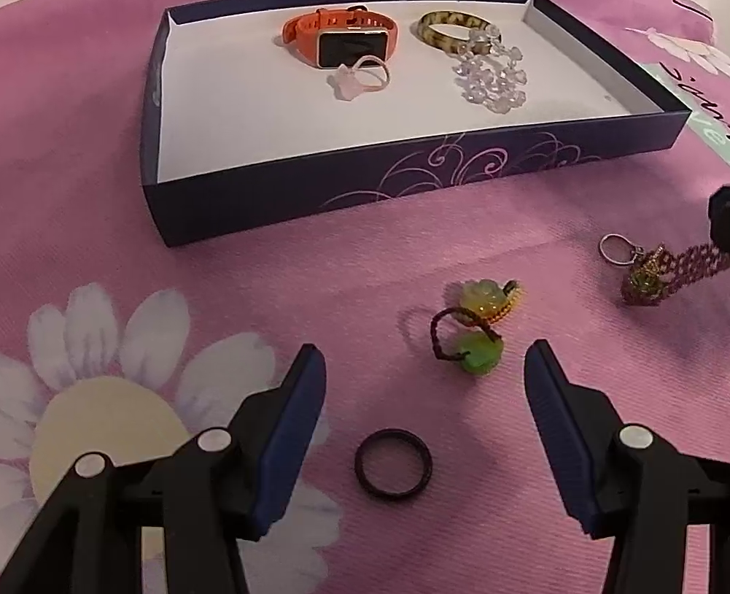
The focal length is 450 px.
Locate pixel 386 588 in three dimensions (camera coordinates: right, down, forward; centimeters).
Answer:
(0.3, 8.1, 10.6)

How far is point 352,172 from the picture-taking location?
165 mm

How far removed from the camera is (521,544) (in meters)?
0.11

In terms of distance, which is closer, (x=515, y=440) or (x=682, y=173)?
(x=515, y=440)

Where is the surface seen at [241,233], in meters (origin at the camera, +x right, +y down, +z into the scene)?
(-0.049, -0.024, 0.171)

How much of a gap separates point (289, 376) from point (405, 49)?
0.24 meters

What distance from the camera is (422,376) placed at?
14.3 centimetres

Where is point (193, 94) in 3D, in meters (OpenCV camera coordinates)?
(-0.099, -0.108, 0.219)

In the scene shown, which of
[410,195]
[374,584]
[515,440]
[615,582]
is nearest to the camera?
[615,582]

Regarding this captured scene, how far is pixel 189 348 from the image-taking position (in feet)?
0.47

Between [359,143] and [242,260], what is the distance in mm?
84

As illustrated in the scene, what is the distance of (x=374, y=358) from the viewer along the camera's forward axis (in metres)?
0.15

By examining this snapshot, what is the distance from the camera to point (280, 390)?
103mm

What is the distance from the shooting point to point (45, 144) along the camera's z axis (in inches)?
7.76

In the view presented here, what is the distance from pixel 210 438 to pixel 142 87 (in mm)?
236

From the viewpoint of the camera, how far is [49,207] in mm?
172

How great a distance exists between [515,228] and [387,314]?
7.0cm

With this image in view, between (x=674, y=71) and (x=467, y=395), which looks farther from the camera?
(x=674, y=71)

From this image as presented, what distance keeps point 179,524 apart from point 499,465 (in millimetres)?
97

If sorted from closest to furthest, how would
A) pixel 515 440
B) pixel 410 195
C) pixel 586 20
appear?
pixel 515 440, pixel 410 195, pixel 586 20

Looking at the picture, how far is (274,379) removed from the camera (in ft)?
0.46

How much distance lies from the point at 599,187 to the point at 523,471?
15.0 centimetres

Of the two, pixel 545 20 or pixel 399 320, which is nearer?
pixel 399 320
